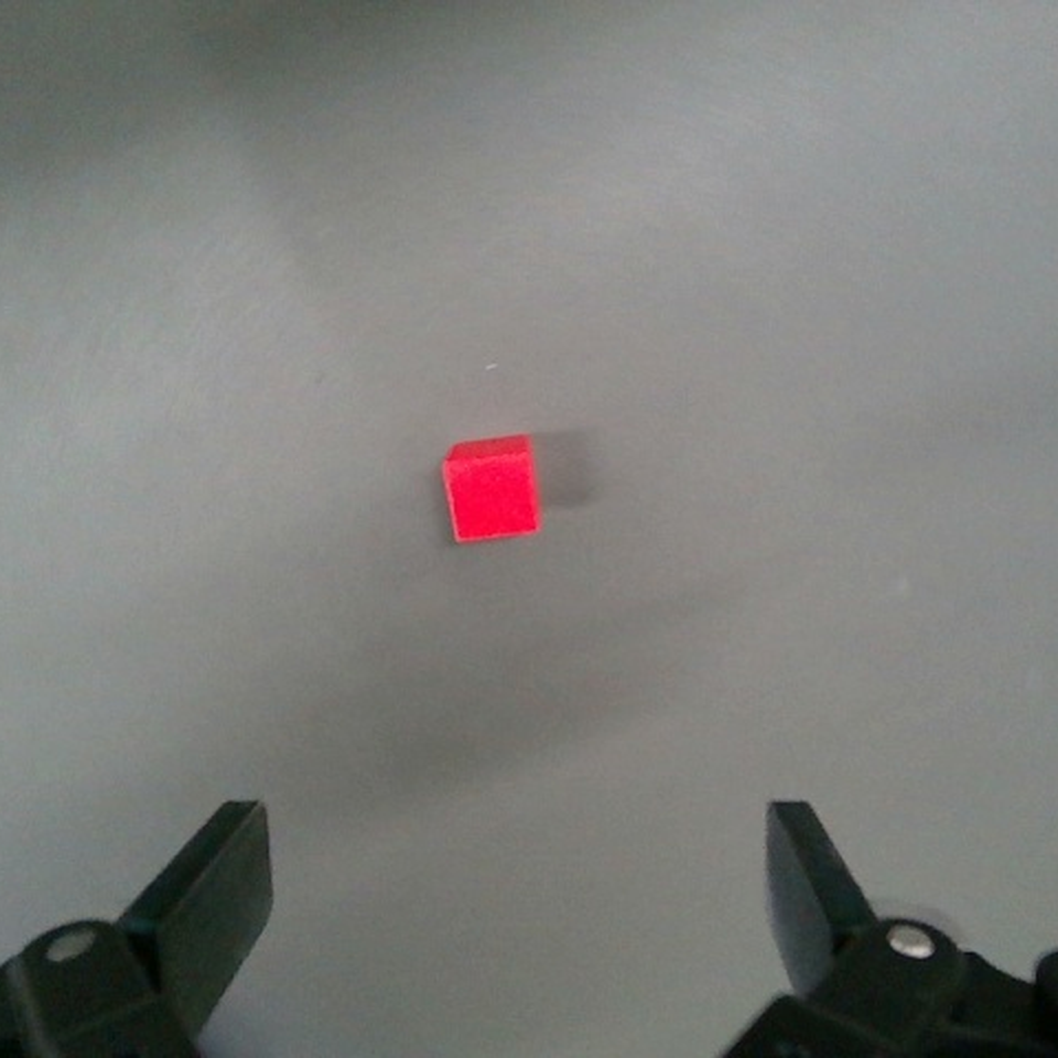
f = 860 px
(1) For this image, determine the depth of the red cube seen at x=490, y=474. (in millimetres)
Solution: 352
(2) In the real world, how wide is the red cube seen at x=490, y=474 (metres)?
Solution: 0.037
